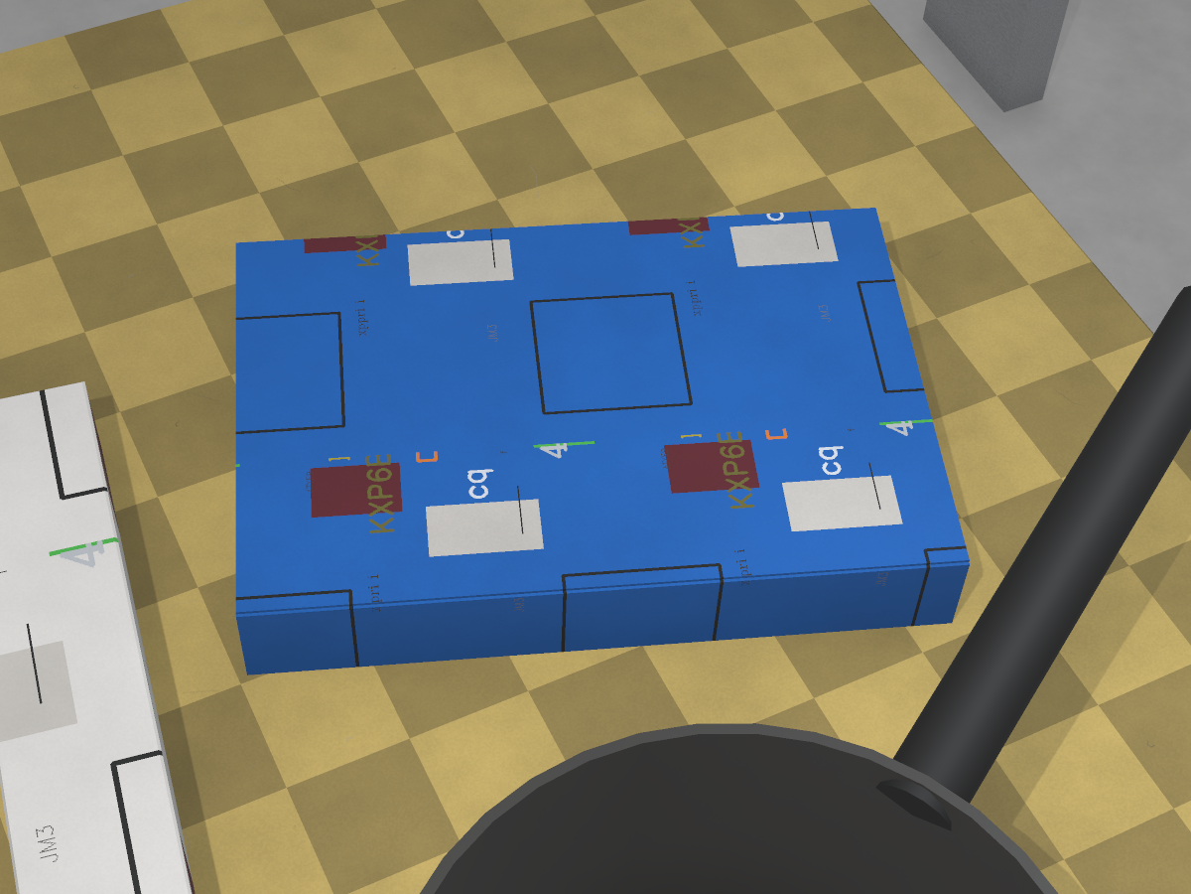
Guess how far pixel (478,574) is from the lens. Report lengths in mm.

approx. 613 mm

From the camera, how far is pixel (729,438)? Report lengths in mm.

approx. 648 mm

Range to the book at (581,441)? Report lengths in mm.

approx. 645 mm

